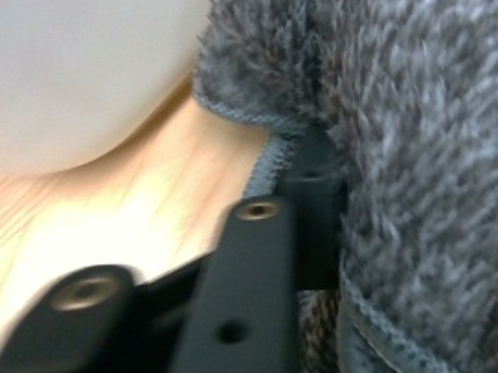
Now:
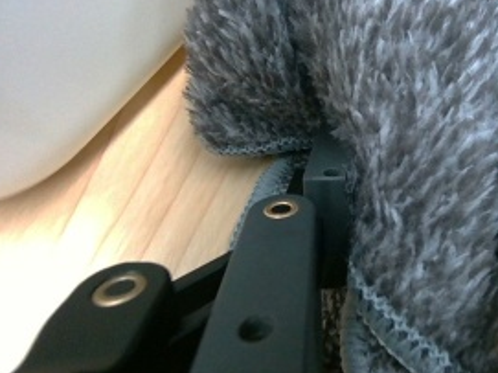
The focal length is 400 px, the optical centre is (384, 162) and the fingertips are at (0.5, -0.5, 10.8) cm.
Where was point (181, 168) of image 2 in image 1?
[229, 148]
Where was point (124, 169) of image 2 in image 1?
[178, 147]
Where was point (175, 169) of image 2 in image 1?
[224, 149]
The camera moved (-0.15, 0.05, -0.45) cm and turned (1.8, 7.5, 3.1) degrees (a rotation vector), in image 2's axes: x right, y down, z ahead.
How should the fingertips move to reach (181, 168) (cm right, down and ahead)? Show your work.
Match in image 1: (229, 148)
Lens distortion: small, but there's too little parallax to triangulate reliably
Depth by eye ≈ 11.6 cm
Right of the camera = (x - centre x) * depth / focal length = (181 - 384) * 11.6 / 400 = -5.9 cm
Down from the camera = (y - centre y) * depth / focal length = (168 - 162) * 11.6 / 400 = 0.2 cm
Offset = (right, down, depth) - fingertips = (-5.9, 0.2, 11.6) - (0.5, -0.5, 10.8) = (-6.4, 0.7, 0.8) cm
Between the fingers? no
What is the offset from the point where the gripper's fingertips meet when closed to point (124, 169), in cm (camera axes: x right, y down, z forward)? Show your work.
Match in image 1: (178, 147)
Lens distortion: small, but there's too little parallax to triangulate reliably
Depth by eye ≈ 11.4 cm
Right of the camera = (x - centre x) * depth / focal length = (124 - 384) * 11.4 / 400 = -7.4 cm
Down from the camera = (y - centre y) * depth / focal length = (169 - 162) * 11.4 / 400 = 0.2 cm
Offset = (right, down, depth) - fingertips = (-7.4, 0.2, 11.4) - (0.5, -0.5, 10.8) = (-7.9, 0.7, 0.6) cm
Between the fingers? no
